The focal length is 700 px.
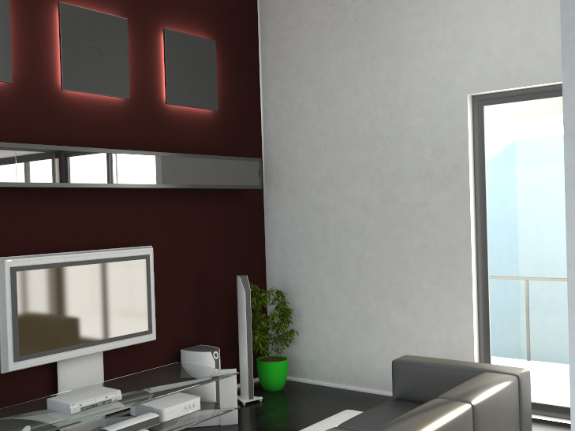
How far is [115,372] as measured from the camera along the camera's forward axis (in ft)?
18.9

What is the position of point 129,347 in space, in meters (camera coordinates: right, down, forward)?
(-1.34, 1.12, 5.88)

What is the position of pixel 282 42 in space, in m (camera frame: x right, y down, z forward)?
(-0.05, -1.78, 7.20)

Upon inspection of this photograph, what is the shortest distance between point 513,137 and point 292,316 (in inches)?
110

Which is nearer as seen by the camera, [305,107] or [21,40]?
[21,40]

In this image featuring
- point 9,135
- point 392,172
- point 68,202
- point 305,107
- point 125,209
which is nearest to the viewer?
point 9,135

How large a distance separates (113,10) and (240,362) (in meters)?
3.32

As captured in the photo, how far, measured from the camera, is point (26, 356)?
4866 mm

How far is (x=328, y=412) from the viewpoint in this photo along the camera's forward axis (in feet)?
19.9

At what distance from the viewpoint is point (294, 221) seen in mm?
7171

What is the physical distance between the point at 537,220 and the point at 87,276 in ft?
12.0

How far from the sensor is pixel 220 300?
22.4ft

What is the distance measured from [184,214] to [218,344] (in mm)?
1341

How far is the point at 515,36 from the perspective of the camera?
5812mm

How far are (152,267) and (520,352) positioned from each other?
3.17 metres

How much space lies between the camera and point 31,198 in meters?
5.15

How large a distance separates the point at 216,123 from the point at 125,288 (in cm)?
203

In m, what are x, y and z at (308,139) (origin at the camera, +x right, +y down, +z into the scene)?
(0.21, -0.76, 7.04)

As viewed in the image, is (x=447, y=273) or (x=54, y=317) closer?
(x=54, y=317)

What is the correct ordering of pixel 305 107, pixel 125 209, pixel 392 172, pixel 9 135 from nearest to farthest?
pixel 9 135 < pixel 125 209 < pixel 392 172 < pixel 305 107

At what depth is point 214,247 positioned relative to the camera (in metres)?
6.76

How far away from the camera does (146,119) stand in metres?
6.09
